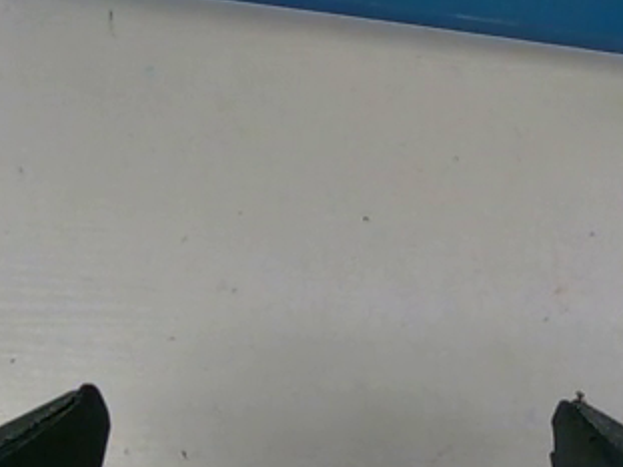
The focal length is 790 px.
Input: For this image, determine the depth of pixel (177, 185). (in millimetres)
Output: around 375 mm
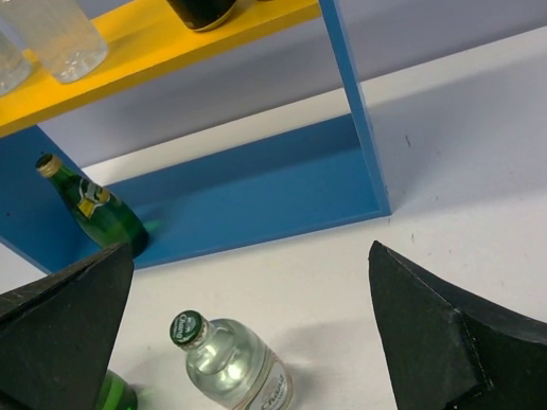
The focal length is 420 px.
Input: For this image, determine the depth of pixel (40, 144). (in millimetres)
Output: around 646 mm
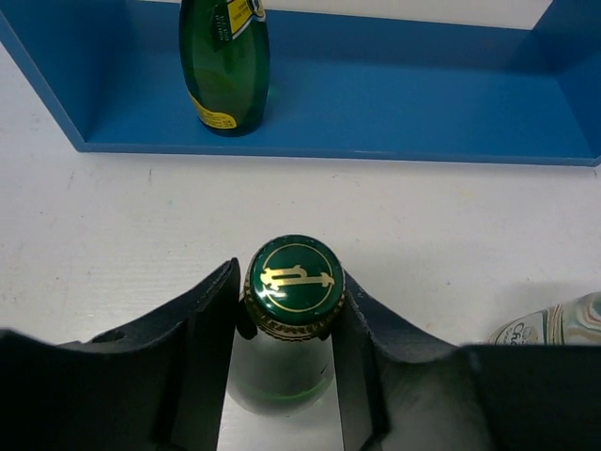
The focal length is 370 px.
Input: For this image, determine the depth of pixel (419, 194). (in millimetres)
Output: around 338 mm
